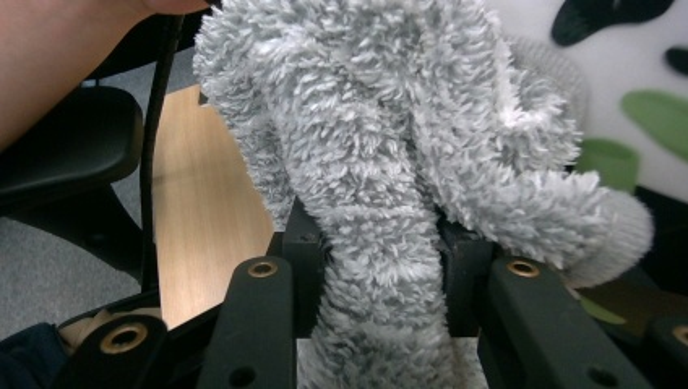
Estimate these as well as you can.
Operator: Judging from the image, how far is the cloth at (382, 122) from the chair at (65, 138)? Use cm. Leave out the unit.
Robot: 27.2
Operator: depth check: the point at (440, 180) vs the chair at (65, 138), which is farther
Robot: chair at (65, 138)
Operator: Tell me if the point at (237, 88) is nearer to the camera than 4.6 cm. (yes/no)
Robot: No.
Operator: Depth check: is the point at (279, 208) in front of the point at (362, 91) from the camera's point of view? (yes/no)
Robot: No.
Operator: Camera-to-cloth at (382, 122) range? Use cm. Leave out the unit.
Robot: 8.0
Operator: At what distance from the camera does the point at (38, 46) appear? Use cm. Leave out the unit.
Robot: 20.5
